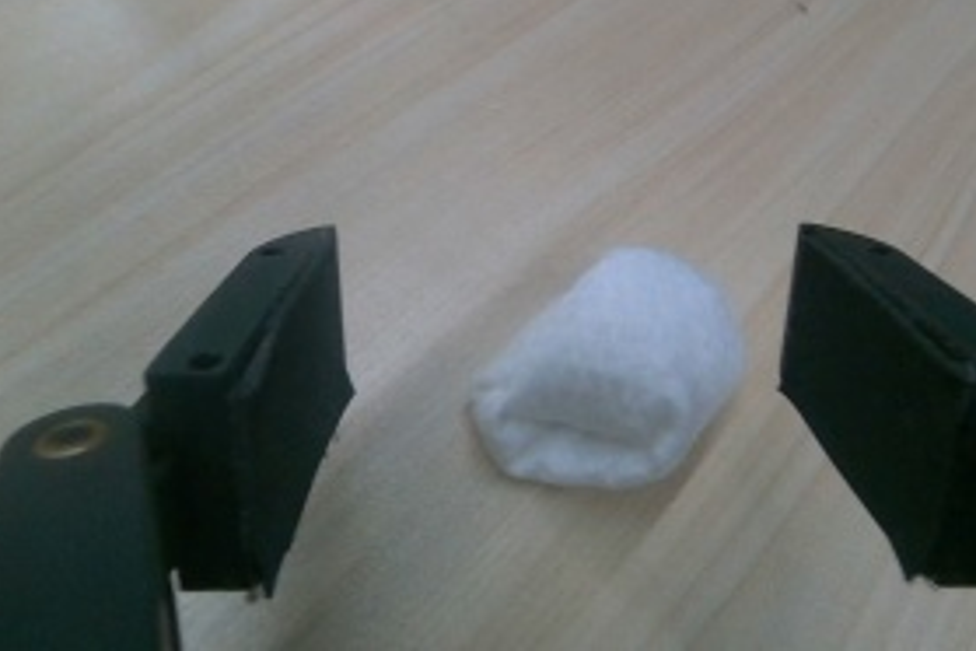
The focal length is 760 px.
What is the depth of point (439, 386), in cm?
13.7
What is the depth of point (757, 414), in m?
0.147
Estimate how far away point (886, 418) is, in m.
0.080
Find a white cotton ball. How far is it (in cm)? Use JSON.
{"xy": [610, 383], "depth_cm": 12.6}
